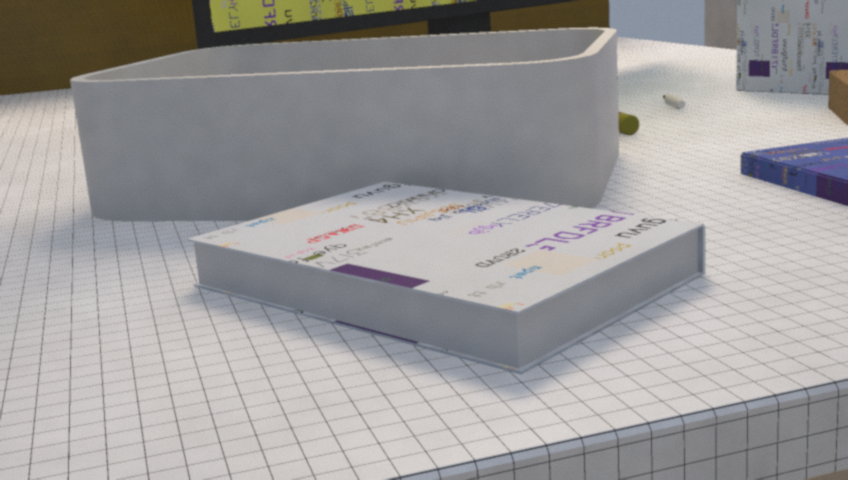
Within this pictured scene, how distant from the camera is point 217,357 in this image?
354 mm

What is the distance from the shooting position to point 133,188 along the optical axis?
55.1 cm

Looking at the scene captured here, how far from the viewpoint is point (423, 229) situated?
1.371 ft

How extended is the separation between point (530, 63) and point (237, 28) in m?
0.320

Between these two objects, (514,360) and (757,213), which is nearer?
(514,360)

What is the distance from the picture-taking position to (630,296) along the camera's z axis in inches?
14.49

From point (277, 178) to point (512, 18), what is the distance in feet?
3.057

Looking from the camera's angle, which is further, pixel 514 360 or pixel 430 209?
pixel 430 209

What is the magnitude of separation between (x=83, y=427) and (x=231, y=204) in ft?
0.801

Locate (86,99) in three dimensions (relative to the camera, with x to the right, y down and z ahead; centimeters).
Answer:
(-17.7, -7.4, 54.7)

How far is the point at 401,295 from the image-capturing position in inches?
13.86

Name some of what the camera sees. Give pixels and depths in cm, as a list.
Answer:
- bin (351, 123): 51.1 cm

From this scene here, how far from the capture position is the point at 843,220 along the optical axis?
463 millimetres

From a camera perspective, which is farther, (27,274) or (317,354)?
(27,274)

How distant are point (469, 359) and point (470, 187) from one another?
18.1 cm

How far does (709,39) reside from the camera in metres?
1.507

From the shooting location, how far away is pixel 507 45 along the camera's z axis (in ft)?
2.193

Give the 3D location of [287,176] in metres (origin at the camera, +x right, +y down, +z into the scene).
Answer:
(-0.069, -0.032, 0.527)
